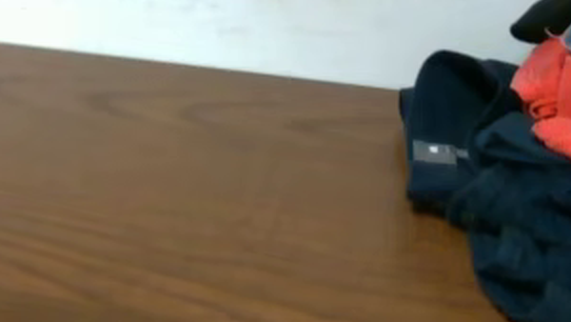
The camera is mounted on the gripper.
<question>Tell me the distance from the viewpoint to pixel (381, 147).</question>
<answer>About 512 millimetres.</answer>
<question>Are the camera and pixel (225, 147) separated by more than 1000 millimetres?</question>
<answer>No.</answer>
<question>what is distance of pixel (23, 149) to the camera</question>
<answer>About 507 millimetres.</answer>
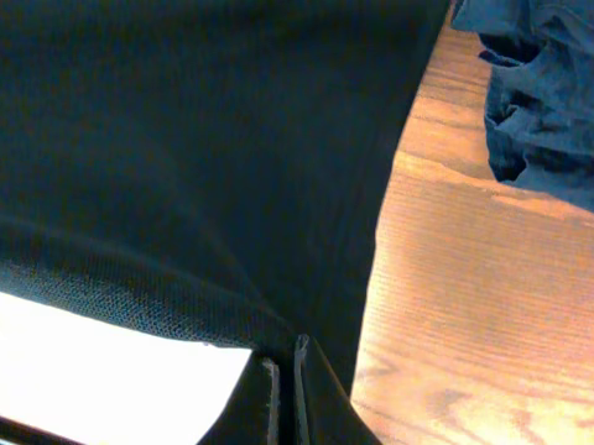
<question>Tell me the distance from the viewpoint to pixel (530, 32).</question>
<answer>About 265 millimetres.</answer>
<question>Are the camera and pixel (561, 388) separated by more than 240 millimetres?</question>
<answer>Yes.</answer>
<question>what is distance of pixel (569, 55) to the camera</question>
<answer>About 251 millimetres.</answer>
